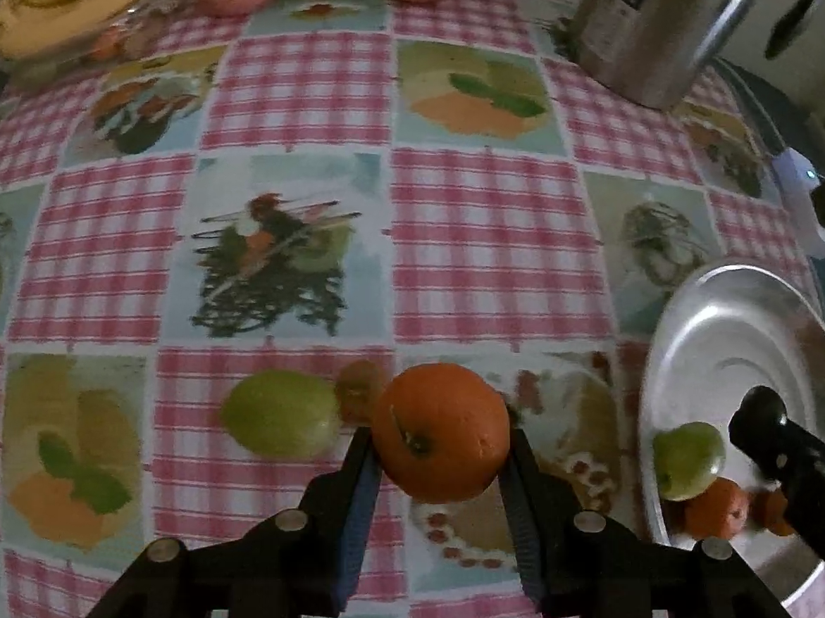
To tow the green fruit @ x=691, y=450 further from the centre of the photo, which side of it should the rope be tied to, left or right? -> right
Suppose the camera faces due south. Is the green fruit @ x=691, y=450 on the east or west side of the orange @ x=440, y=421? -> west
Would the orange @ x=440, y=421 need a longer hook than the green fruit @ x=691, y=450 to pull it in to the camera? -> no
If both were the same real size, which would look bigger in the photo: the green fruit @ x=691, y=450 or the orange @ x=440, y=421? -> the orange
